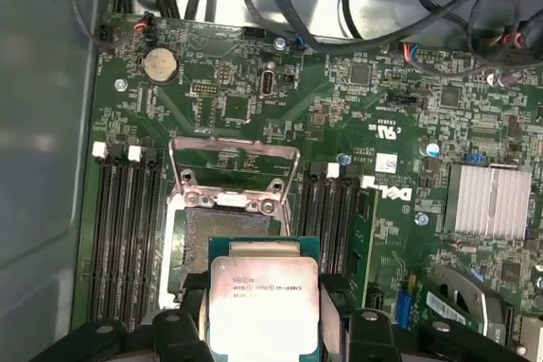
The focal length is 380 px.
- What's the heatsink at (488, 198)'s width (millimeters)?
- About 49 mm.
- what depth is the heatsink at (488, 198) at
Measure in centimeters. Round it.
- About 23 cm.
